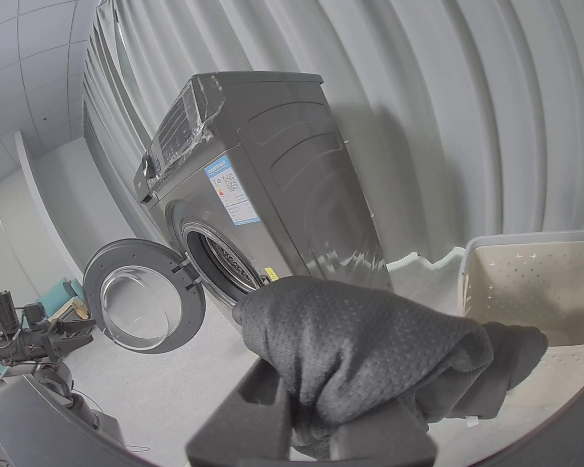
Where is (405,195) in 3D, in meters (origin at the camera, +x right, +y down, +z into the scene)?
(0.438, -0.142, 0.726)

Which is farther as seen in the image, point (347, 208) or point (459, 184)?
point (459, 184)

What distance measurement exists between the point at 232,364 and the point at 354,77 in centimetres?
126.7

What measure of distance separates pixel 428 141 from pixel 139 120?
1.92 meters

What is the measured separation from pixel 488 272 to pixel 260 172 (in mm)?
566

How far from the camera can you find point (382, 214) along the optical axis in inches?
31.43

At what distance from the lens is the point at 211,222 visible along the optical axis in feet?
1.40

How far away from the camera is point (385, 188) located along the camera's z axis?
2.473 feet

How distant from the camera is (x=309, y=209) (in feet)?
1.29

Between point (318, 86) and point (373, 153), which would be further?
point (373, 153)

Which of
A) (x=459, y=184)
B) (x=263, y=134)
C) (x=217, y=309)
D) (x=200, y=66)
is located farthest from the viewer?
(x=217, y=309)

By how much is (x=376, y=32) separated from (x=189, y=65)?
965 millimetres

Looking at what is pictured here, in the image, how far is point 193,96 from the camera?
0.24m

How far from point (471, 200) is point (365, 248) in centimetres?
47.4

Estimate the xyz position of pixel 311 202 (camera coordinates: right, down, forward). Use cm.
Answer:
(3.7, -6.0, 40.1)

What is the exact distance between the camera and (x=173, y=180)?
0.41 meters

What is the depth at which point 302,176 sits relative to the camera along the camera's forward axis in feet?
1.27

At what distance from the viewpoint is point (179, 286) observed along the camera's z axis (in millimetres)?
667

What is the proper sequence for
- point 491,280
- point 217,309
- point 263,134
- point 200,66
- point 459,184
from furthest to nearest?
point 217,309
point 200,66
point 459,184
point 491,280
point 263,134

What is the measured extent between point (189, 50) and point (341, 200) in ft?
3.62

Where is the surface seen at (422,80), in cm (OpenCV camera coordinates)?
(42.6, -49.8, 49.7)

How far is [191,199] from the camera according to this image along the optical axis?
40.6 cm

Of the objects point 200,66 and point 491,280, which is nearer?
point 491,280
